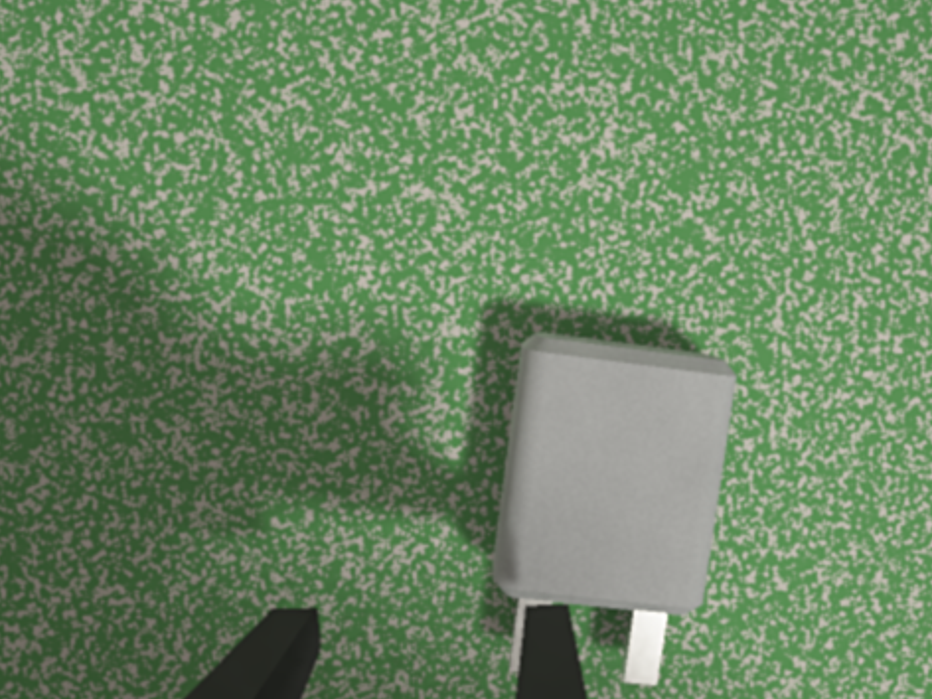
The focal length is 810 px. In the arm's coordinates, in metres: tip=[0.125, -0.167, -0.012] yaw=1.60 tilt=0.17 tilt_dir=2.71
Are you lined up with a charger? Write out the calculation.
Charger: pixel (613, 484)
Going straight down, the gripper lands at: (438, 557)
Error right in the picture ≈ 0.033 m
Error up in the picture ≈ 0.018 m
Picture right, in the arm's axes = (cos(yaw), sin(yaw)) = (cos(1.60), sin(1.60)) = (-0.029, 1.000)
Picture up, in the arm's axes = (-sin(yaw), cos(yaw)) = (-1.000, -0.029)
Move = error right * picture right + error up * picture up = 0.033 * (-0.029, 1.000) + 0.018 * (-1.000, -0.029) = (-0.019, 0.032) m
Target = tip + move = (0.125, -0.167) + (-0.019, 0.032) = (0.106, -0.135) m
Distance to move = sqrt((-0.019)^2 + 0.032^2) = 0.037 m
Lined up (within 0.02 m)? 0.037 >= 0.02, so no
